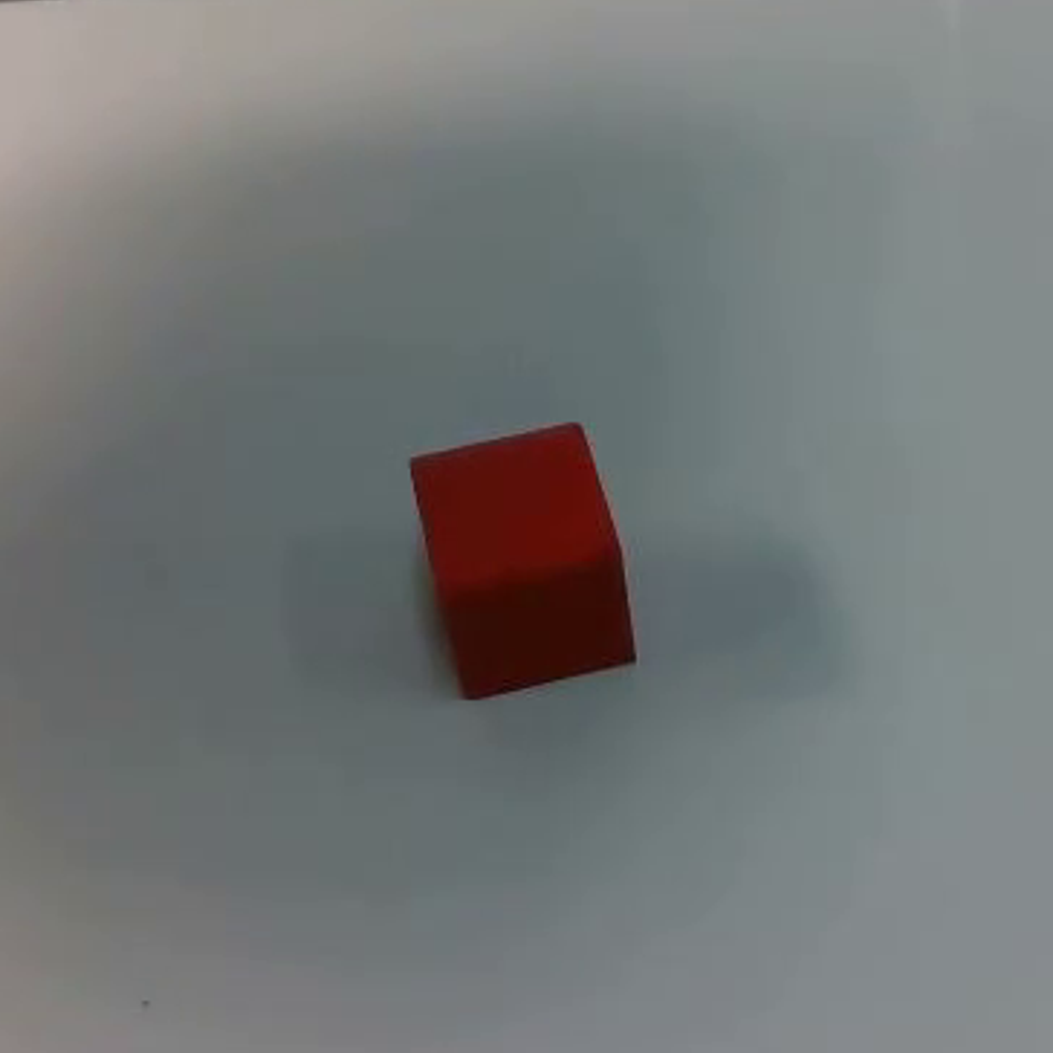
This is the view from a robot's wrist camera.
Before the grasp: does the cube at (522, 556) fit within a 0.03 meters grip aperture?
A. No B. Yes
A. No
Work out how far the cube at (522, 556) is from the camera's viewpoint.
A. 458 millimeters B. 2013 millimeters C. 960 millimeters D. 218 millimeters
A. 458 millimeters
